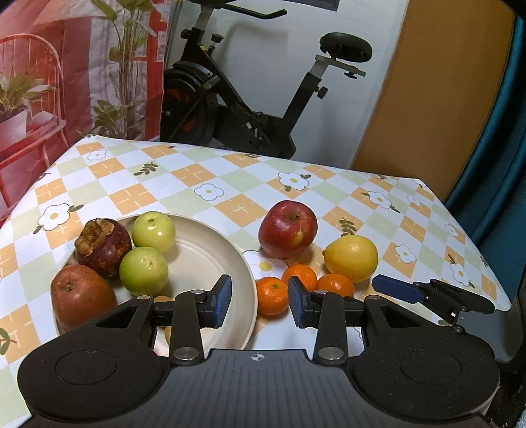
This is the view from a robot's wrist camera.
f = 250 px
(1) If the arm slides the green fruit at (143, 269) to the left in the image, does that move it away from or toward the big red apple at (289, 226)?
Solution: away from
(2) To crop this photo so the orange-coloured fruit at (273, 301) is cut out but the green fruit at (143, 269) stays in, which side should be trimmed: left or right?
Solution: right
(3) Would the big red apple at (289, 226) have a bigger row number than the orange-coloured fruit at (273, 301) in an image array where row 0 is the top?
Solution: no
